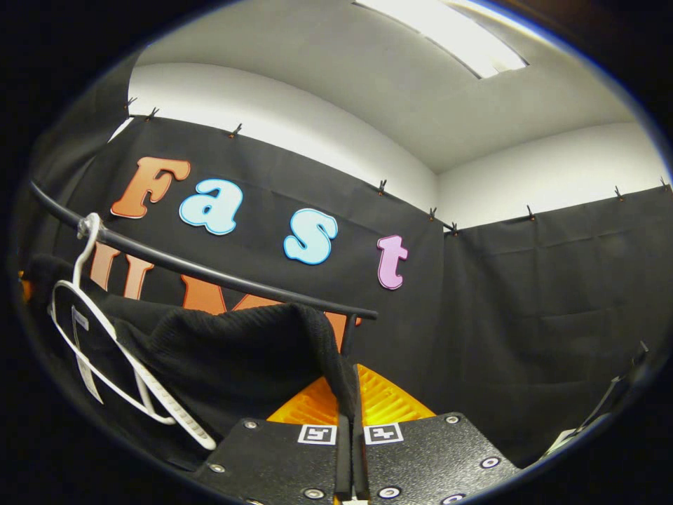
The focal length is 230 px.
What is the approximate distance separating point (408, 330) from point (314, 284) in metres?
0.540

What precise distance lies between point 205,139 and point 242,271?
2.371ft

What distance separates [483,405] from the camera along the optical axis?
0.669 metres

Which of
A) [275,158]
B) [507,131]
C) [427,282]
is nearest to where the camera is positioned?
[275,158]

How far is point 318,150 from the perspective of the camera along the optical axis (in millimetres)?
1584

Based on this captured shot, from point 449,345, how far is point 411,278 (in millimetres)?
491

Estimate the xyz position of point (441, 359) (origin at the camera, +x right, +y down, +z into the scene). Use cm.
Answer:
(56.5, 65.7, 99.4)

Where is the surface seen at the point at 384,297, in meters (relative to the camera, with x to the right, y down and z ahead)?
(0.216, 0.228, 0.977)

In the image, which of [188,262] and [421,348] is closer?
[188,262]

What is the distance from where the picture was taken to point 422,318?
104.7cm

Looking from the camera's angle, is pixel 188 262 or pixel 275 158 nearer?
pixel 188 262

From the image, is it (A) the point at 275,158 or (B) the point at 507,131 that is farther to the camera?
(B) the point at 507,131

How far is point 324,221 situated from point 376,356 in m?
0.706

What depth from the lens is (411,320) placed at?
101.4 cm

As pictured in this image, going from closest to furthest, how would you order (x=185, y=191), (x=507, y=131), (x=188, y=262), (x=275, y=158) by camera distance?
(x=188, y=262) → (x=185, y=191) → (x=275, y=158) → (x=507, y=131)

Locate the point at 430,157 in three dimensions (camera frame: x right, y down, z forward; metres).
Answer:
(1.055, -1.231, 2.175)

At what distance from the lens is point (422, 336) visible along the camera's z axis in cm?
102.2

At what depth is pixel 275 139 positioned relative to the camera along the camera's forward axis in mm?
1403

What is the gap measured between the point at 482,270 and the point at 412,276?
43.5 centimetres

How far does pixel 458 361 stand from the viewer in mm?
921

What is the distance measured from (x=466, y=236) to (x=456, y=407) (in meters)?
1.156

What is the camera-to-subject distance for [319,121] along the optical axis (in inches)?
65.13

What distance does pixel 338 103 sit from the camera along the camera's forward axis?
180.6 centimetres
